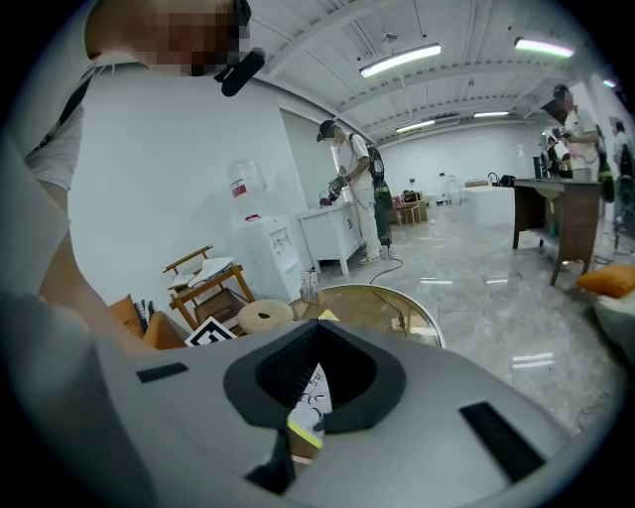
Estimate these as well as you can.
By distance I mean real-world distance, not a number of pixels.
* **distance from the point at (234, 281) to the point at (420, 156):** 625cm
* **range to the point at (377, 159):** 150cm
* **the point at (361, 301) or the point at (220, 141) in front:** the point at (361, 301)
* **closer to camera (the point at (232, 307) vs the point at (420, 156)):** the point at (232, 307)
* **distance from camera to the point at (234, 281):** 118cm
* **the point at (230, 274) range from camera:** 52cm
